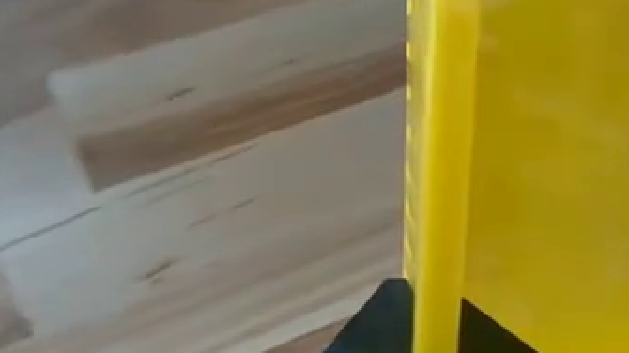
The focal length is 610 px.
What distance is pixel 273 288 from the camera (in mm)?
257

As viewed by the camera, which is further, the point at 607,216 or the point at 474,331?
the point at 607,216

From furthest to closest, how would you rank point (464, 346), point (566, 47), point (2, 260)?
point (2, 260) → point (566, 47) → point (464, 346)

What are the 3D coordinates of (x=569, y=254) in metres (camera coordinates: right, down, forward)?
(0.085, 0.026, 0.194)

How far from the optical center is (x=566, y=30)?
17.7 cm

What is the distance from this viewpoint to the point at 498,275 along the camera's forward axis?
19.3 centimetres

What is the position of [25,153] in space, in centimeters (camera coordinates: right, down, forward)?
(-10.2, -0.8, 22.5)

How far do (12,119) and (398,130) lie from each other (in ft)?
0.48

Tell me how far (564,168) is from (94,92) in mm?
165

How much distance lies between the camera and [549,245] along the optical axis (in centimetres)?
19.2

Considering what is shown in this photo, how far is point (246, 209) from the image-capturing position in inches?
9.79

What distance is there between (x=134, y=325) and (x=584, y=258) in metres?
0.17

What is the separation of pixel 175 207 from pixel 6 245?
2.37 inches

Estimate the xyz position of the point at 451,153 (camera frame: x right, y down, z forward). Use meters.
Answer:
(0.016, -0.003, 0.069)

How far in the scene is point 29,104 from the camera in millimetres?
223

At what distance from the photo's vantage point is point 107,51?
0.23 m

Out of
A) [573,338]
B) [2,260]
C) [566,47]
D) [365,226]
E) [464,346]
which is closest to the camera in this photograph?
[464,346]

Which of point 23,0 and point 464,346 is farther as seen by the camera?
point 23,0

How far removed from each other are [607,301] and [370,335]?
152 millimetres

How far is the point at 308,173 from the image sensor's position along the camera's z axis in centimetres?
25.2

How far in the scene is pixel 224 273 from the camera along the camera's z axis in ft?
0.82

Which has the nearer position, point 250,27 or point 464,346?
point 464,346
